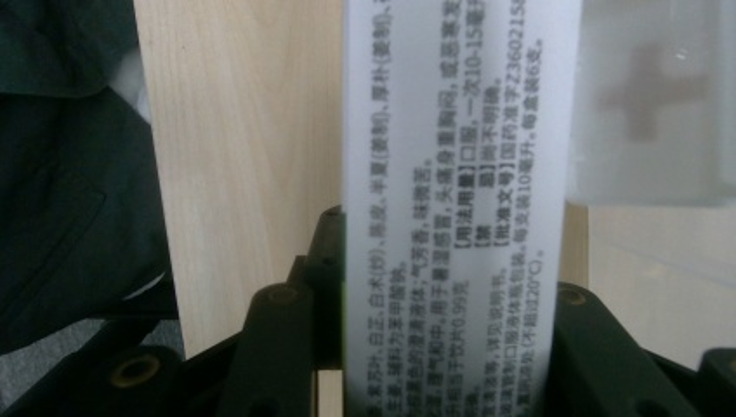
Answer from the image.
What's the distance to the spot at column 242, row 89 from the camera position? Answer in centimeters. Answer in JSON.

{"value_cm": 18.3}

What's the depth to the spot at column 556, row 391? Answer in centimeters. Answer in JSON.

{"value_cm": 6.5}

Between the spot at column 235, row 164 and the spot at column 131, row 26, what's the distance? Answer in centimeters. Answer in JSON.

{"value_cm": 13.6}

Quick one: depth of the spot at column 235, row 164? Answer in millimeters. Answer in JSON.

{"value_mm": 189}

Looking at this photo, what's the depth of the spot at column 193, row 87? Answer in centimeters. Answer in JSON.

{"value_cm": 18.2}

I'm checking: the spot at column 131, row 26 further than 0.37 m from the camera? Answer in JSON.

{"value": false}

